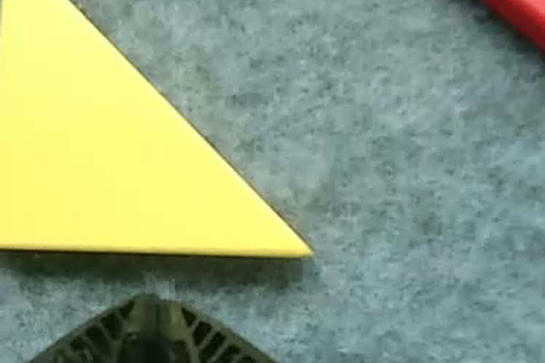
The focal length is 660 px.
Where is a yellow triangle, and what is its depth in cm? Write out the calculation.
Location: (96, 166)
Opposite edges: (7, 247), (162, 97)
Size in the image = sqrt((162 - 7)**2 + (247 - 97)**2) = 216 px
Physical size ~ 4.4 cm
Distance from the camera = focal length * physical size / size in the image = 660 * 4.4 / 216 = 13.4 cm
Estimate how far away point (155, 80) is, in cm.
14.4
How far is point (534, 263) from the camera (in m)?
0.127
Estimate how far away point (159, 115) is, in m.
0.133
